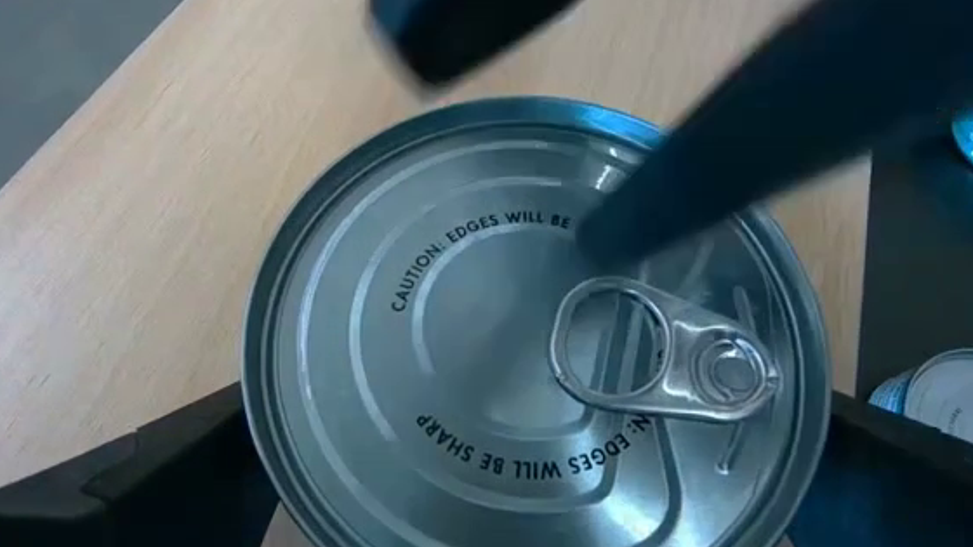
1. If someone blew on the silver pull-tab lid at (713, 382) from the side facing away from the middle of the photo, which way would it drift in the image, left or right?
left
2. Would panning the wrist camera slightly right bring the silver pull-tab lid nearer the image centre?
yes
